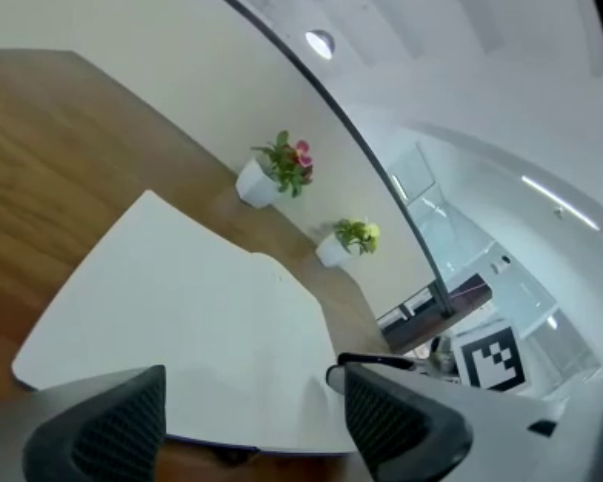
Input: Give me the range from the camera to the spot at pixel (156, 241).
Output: about 0.174 meters
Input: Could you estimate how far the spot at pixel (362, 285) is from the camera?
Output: about 0.818 meters
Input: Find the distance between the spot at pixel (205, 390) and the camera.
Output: about 0.121 meters
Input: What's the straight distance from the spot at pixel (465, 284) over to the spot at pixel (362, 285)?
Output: about 0.965 meters
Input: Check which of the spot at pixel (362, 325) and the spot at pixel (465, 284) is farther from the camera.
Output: the spot at pixel (465, 284)
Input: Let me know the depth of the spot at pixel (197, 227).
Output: about 0.238 meters
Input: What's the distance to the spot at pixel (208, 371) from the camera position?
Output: about 0.132 meters
